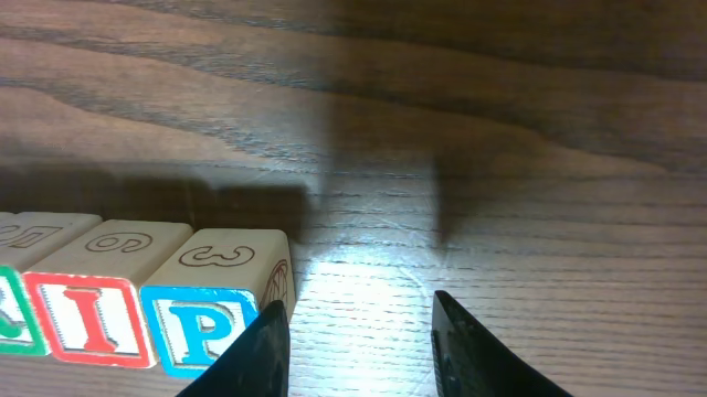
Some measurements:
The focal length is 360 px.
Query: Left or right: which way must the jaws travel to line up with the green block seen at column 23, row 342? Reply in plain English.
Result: In this image, the green block seen at column 23, row 342 sits on the gripper's left.
